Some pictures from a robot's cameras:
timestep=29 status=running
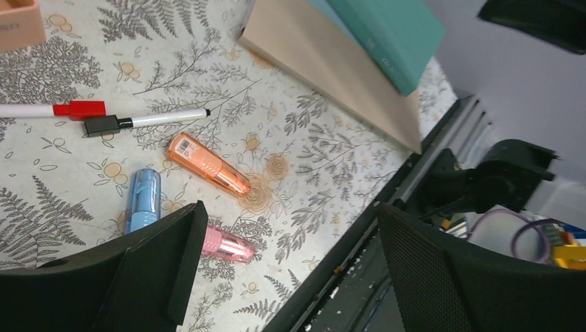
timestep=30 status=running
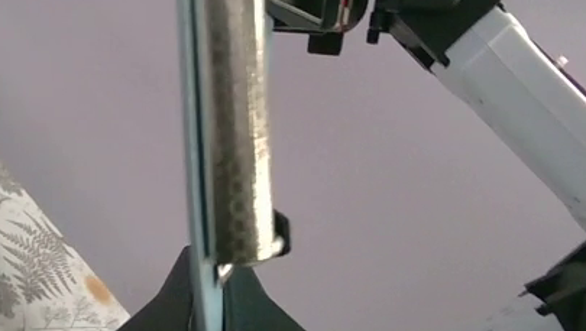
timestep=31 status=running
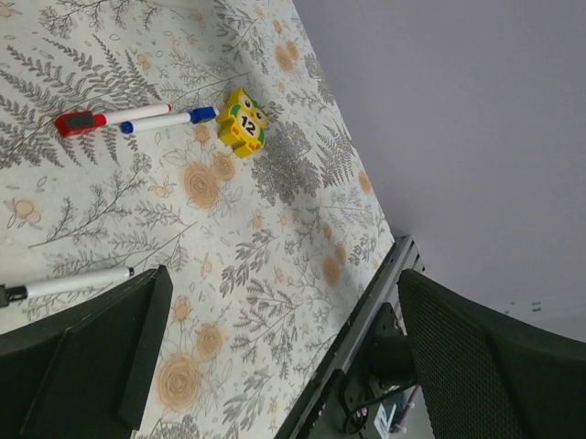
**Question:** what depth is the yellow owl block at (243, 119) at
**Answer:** 418mm, roughly.

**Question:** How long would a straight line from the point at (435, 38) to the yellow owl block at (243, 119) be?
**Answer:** approx 396mm

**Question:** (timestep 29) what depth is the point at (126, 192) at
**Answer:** About 244mm.

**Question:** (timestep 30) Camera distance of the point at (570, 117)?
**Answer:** The point at (570, 117) sits about 443mm away.

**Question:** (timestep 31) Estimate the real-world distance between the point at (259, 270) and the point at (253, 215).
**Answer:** It's about 59mm.

